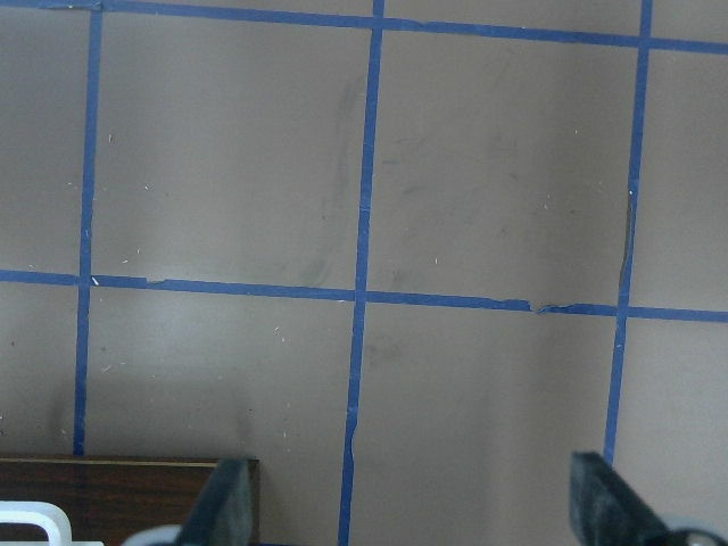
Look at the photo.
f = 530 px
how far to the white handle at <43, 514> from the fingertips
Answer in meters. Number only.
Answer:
0.309
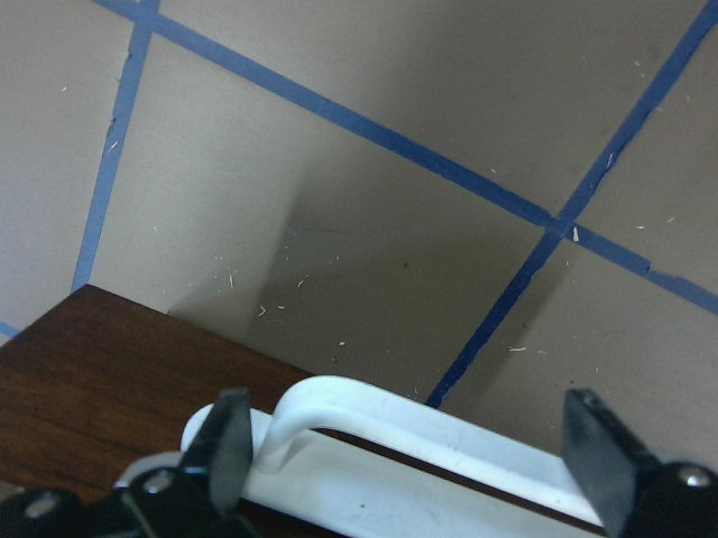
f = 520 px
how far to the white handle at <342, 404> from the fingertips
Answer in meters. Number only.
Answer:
0.022
